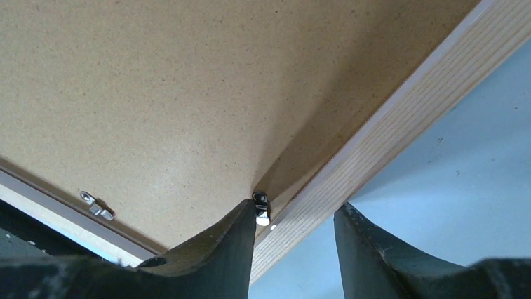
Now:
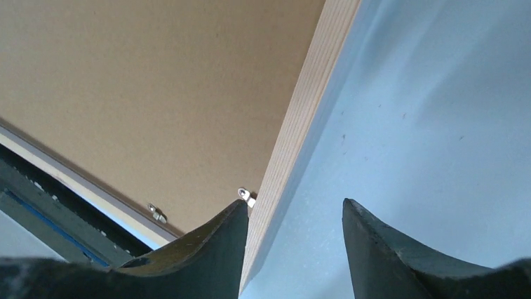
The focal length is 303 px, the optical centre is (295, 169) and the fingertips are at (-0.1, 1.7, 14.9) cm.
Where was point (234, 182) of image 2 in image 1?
[249, 182]
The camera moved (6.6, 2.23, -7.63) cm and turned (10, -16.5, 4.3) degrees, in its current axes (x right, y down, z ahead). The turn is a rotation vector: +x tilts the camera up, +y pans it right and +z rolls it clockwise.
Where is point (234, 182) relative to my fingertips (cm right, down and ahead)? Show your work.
Match in image 1: (249, 182)
Lens distortion: small
Corrected for the turn = (249, 182) rotated by (-10, 16.5, -4.3) degrees = (340, 236)
Shift in x = 340 - 234 = 106 px
Pixels from centre = 340 - 295 = 45 px
Depth = (focal length · move right - pixels from centre · move ahead) / shift = (303 · 6.6 - 45 · (-7.63)) / 106 = (1999.8 - (-343.35)) / 106 = 2343.15 / 106 = 22.1 cm
Right of the camera = (x - centre x) · depth / focal length = (234 - 295) · 22.1 / 303 = -4.4 cm
Down from the camera = (y - centre y) · depth / focal length = (182 - 169) · 22.1 / 303 = 0.9 cm
Offset = (right, down, depth) - fingertips = (-4.4, 0.9, 22.1) - (-0.1, 1.7, 14.9) = (-4.3, -0.8, 7.2) cm
Is that point where the fingertips would close? no
